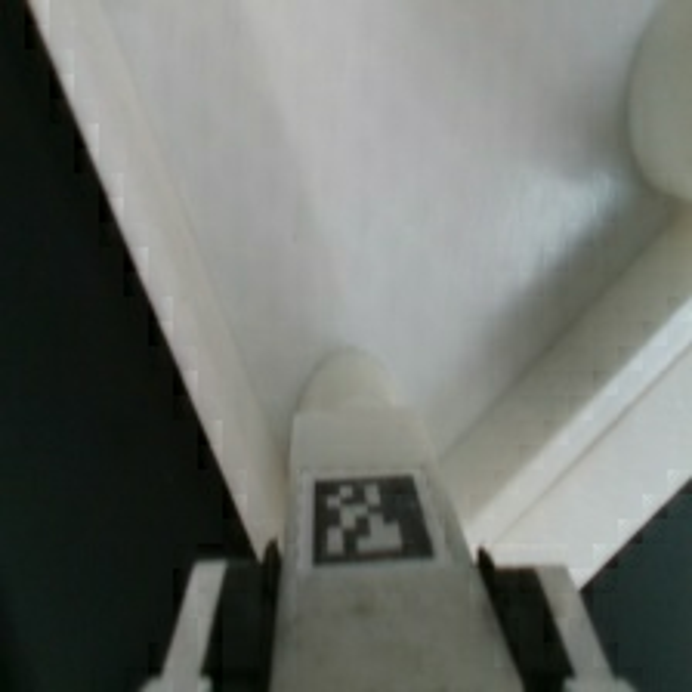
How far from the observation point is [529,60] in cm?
13.7

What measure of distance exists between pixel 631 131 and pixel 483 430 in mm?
65

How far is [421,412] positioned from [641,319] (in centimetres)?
6.1

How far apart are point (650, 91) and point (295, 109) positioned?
3.87 inches

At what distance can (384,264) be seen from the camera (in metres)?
0.142

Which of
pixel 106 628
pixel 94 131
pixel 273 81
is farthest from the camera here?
pixel 106 628

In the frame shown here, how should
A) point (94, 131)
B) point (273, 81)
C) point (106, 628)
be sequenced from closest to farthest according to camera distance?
point (94, 131), point (273, 81), point (106, 628)

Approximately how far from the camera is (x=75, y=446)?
5.61 inches

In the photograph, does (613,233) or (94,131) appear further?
(613,233)

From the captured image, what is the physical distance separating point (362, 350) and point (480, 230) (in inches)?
1.57

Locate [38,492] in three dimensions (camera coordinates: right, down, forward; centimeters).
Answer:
(-9.2, 2.5, 14.4)

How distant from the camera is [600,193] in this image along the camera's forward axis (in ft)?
0.477

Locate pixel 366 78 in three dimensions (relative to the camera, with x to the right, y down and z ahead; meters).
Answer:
(0.004, -0.040, 0.133)

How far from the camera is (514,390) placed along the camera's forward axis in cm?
15.1

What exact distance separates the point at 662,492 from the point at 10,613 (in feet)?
0.626

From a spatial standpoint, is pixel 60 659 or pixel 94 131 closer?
pixel 94 131

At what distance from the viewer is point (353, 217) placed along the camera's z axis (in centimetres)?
13.9

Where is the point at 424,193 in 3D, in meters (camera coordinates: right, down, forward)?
(0.021, -0.024, 0.140)

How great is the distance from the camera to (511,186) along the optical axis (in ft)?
0.467

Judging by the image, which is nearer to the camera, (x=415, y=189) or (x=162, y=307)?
(x=162, y=307)

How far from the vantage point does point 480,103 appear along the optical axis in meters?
0.138

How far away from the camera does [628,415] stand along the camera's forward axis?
12.9 centimetres

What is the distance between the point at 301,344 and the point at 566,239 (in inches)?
3.20
